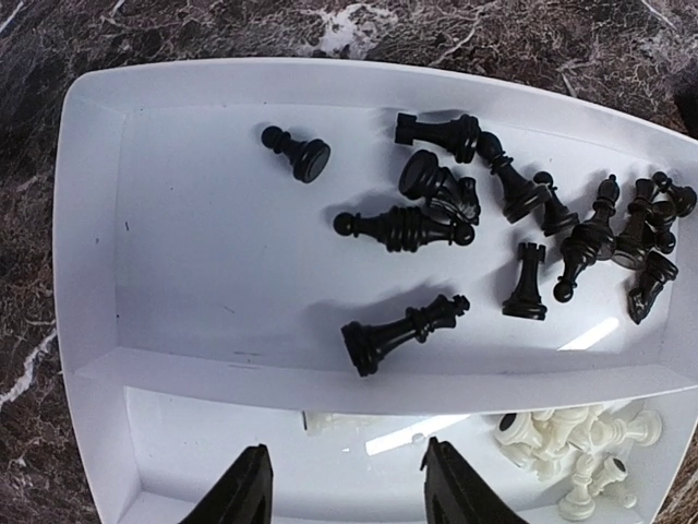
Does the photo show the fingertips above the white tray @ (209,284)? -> no
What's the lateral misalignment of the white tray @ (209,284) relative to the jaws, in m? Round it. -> 0.05m left
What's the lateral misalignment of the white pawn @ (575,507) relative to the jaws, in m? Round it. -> 0.11m right
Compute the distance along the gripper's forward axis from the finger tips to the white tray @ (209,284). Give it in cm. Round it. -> roughly 6cm
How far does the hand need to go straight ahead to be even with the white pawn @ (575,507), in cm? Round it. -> roughly 1cm
